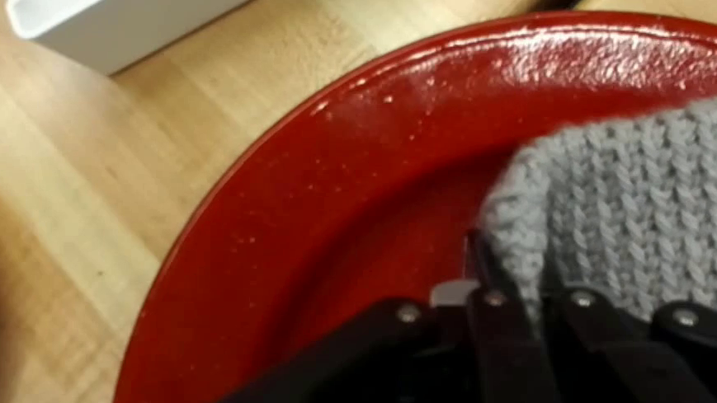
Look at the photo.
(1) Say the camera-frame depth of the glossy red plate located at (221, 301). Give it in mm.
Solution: 182
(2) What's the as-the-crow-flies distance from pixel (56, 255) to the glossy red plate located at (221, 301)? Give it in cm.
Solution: 7.6
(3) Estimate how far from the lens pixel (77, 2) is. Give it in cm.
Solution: 18.8
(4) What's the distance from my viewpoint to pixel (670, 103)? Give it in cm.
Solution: 16.9
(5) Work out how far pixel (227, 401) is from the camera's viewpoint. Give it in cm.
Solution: 9.5
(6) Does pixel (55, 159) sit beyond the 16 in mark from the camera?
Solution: No.
